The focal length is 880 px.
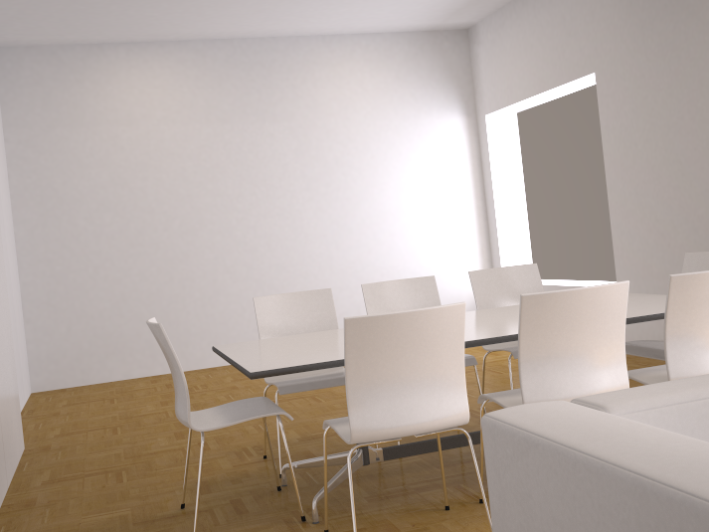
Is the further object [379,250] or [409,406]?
[379,250]

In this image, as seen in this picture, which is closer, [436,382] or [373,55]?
[436,382]

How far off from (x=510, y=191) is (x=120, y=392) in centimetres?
485

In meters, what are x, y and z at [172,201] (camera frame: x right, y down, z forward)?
(-1.93, -0.68, 9.30)

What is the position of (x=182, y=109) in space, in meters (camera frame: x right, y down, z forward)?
(-1.83, -1.66, 9.33)

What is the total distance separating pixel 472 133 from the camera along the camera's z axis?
10254 mm

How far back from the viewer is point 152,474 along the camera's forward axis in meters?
5.00

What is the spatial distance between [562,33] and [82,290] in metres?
5.41

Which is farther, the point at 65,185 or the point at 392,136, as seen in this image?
the point at 392,136

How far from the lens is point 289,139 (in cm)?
965

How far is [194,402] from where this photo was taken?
732 cm

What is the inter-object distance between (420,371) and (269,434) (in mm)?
2690

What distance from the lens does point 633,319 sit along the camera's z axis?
13.0ft

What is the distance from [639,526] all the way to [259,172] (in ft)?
28.2

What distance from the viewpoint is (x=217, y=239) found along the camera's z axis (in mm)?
9429

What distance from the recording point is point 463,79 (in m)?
10.2

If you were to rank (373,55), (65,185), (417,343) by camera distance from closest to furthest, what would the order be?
(417,343) < (65,185) < (373,55)

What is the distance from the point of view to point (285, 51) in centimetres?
964

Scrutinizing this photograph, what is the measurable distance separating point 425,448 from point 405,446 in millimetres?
104

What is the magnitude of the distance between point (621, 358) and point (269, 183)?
21.3 ft

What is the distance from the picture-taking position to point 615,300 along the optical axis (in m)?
3.47

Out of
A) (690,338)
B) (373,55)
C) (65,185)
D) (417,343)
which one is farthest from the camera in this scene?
(373,55)

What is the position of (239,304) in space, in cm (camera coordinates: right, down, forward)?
(-124, 42, 950)
